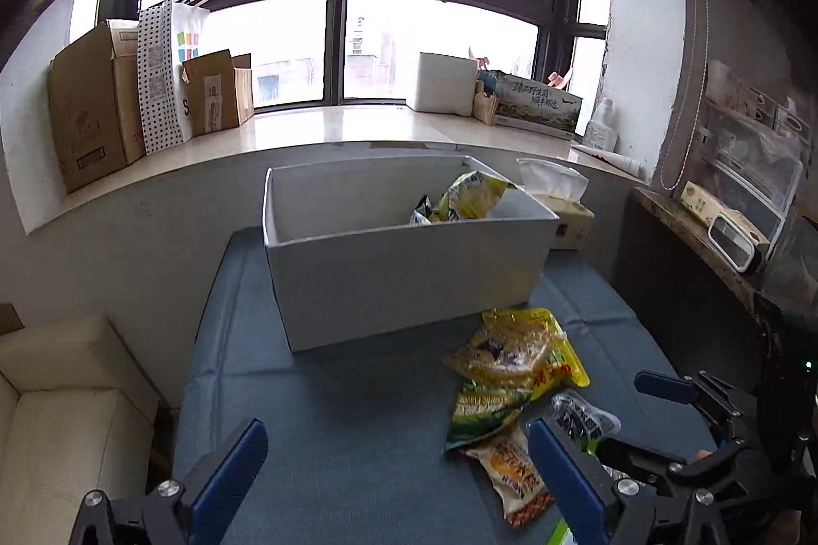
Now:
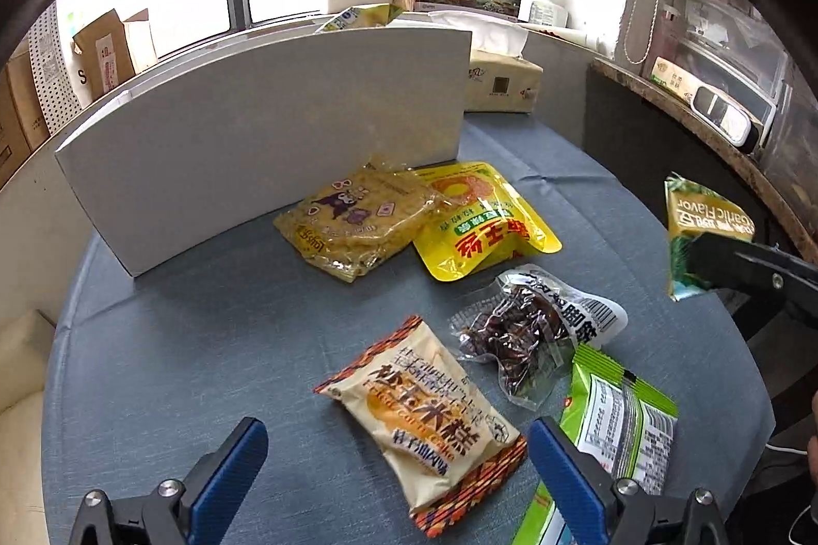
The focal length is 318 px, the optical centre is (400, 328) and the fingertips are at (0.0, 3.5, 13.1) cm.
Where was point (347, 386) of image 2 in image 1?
[481, 451]
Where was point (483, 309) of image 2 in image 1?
[544, 417]
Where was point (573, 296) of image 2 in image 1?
[591, 412]
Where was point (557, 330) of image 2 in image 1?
[580, 431]
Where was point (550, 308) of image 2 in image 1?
[578, 419]
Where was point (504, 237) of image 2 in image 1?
[558, 375]
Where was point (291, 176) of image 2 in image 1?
[431, 306]
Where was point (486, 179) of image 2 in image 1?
[549, 329]
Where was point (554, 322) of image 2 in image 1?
[579, 427]
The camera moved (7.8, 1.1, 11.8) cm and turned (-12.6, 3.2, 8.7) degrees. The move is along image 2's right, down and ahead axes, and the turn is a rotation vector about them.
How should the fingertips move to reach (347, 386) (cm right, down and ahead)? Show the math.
Same point in image 1: (481, 451)
Lens distortion: too large to triangulate
Estimated depth ≈ 12.1 cm
Right of the camera = (x - centre x) * depth / focal length = (347 - 400) * 12.1 / 318 = -2.0 cm
Down from the camera = (y - centre y) * depth / focal length = (386 - 328) * 12.1 / 318 = 2.2 cm
Offset = (right, down, depth) - fingertips = (-2.0, 2.2, 12.1) - (0.0, 3.5, 13.1) = (-2.0, -1.3, -1.0) cm
Between the fingers? maybe
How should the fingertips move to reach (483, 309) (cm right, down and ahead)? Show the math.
Same point in image 1: (544, 417)
Lens distortion: too large to triangulate
Estimated depth ≈ 15.2 cm
Right of the camera = (x - centre x) * depth / focal length = (483 - 400) * 15.2 / 318 = 4.0 cm
Down from the camera = (y - centre y) * depth / focal length = (309 - 328) * 15.2 / 318 = -0.9 cm
Offset = (right, down, depth) - fingertips = (4.0, -0.9, 15.2) - (0.0, 3.5, 13.1) = (4.0, -4.4, 2.1) cm
Between the fingers? no
